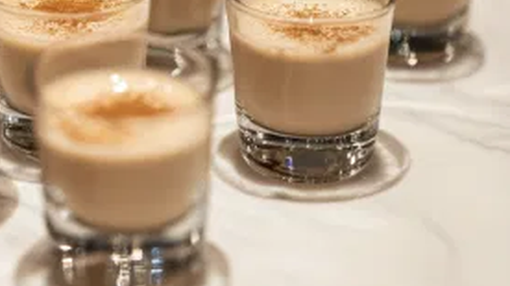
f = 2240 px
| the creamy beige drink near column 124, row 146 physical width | 6.9 centimeters |
